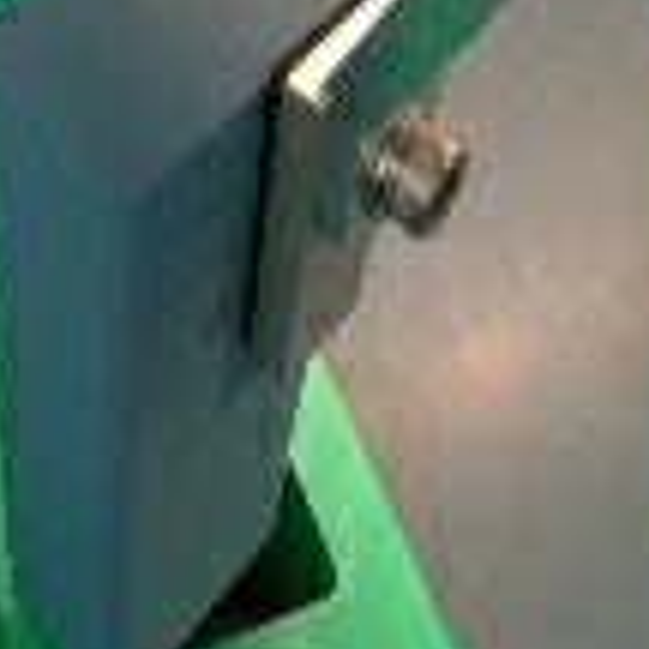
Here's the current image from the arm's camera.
camera-to-point x=75, y=411 distance - 123 millimeters
closer: point x=63, y=543 or point x=471, y=99 - Point x=63, y=543
larger camera distance point x=303, y=573 or point x=453, y=225 - Point x=453, y=225
point x=87, y=393 or point x=483, y=543 farther away - Point x=483, y=543
measured distance point x=75, y=411 to point x=471, y=99 - 279 millimeters
